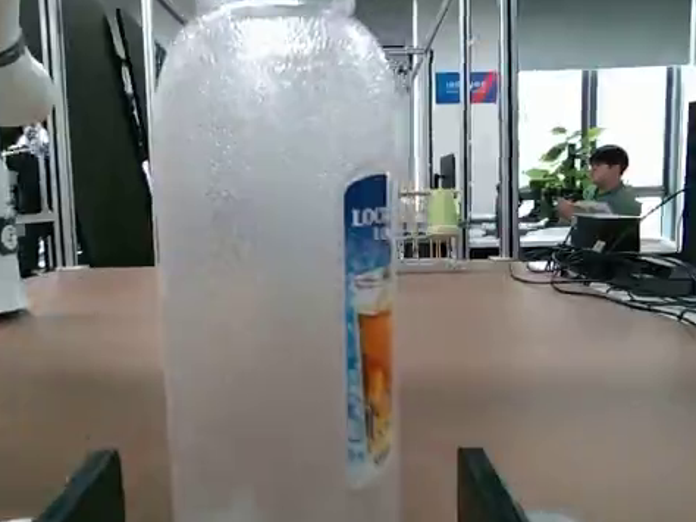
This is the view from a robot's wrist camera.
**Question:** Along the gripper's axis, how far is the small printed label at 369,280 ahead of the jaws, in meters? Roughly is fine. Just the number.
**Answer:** 0.03

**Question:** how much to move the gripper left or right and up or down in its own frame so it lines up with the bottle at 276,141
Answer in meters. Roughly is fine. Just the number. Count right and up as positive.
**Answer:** -0.01, 0.09

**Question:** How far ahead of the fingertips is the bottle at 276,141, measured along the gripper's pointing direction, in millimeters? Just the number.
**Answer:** 25

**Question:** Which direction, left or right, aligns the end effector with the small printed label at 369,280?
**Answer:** right

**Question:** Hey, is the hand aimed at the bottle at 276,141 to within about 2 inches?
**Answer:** No

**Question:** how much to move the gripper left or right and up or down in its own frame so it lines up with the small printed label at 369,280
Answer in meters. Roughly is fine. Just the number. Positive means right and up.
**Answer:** 0.02, 0.04

